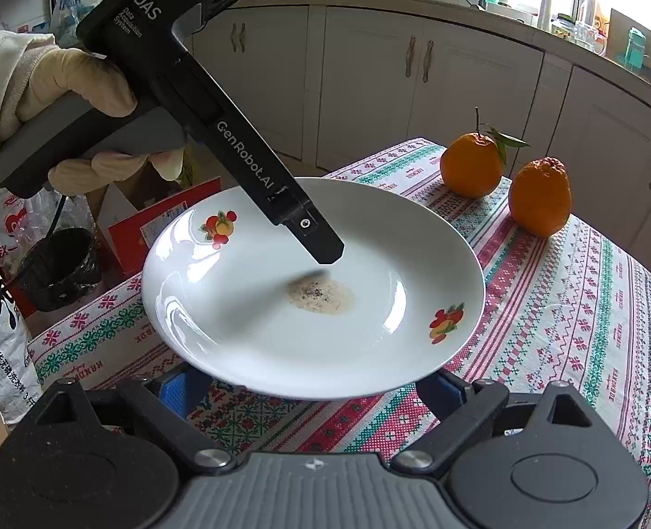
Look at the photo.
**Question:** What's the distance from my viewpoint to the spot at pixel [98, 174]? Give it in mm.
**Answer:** Around 155 millimeters.

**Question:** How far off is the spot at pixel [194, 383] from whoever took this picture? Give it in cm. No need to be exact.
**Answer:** The depth is 11 centimeters.

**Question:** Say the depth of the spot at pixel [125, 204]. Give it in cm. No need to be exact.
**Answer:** Depth: 76 centimeters.

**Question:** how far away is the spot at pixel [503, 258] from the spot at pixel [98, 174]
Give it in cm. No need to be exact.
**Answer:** Best guess: 35 centimeters.

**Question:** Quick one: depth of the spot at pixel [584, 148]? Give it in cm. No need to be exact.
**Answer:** Its depth is about 73 centimeters.

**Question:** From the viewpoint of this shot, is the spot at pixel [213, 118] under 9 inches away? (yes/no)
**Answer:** yes

